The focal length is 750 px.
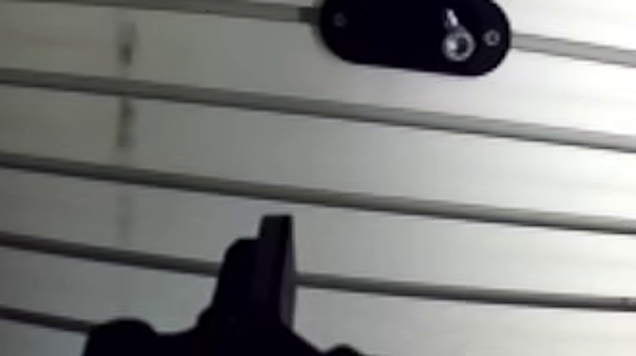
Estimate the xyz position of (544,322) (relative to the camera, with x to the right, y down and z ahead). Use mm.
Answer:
(138, 89, 435)

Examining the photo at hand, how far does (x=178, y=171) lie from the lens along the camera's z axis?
0.42m

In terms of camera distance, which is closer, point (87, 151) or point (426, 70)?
point (426, 70)

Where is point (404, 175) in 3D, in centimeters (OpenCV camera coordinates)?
(4.9, -0.2, 41.6)

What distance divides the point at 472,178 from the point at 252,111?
0.426 feet

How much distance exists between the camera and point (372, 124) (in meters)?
0.41

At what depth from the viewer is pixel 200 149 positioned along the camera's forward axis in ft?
1.36

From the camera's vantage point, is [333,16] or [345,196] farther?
[345,196]

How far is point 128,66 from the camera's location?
405mm

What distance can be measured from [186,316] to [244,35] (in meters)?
0.17

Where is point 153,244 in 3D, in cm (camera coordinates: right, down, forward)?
(-9.6, 3.9, 42.7)

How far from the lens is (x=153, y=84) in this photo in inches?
16.20

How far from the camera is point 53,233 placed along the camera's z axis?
427 mm

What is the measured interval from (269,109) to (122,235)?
0.12m

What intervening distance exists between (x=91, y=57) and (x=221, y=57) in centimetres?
7.5

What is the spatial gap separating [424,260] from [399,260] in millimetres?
15

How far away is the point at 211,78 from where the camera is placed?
1.331ft

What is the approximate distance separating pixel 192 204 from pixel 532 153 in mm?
197

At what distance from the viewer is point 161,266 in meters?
0.43

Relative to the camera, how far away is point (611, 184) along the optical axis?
415mm
